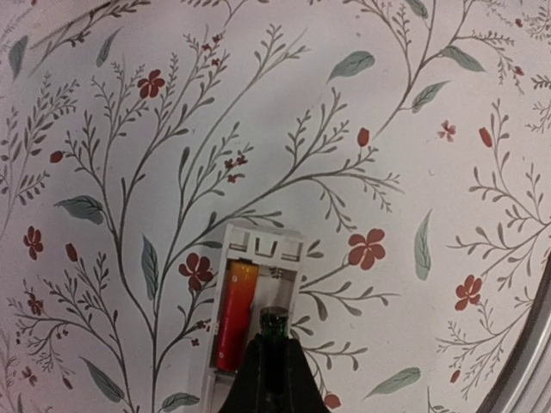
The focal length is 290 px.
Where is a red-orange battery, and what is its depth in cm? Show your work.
Pixel: (234, 319)
Edges: (221, 313), (250, 318)
Size in the image = sqrt((250 - 221)^2 + (318 - 313)^2) = 29 px
Real size ≈ 1.0 cm
Depth = focal length * real size / size in the image = 290 * 1.0 / 29 = 10.0 cm
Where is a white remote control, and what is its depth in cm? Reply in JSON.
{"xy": [263, 243], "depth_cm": 10.0}
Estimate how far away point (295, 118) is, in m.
0.122
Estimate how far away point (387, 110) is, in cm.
12.2
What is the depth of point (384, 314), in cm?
12.0
